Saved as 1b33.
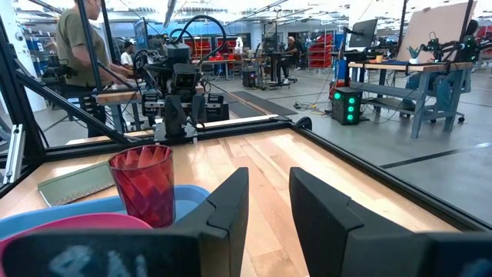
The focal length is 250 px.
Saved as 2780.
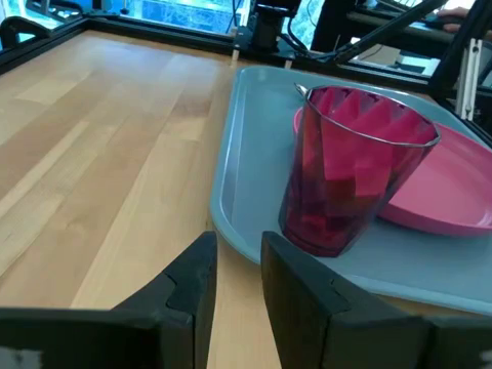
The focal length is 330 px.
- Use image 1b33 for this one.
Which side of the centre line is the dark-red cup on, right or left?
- left
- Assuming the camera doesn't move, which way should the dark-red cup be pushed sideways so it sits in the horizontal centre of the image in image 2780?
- left
